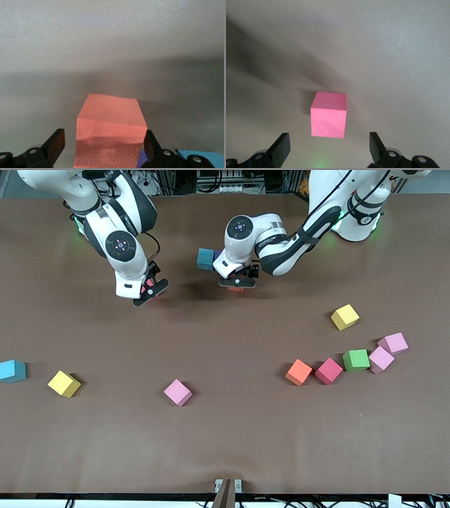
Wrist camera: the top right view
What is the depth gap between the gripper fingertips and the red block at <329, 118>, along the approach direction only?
5.9 cm.

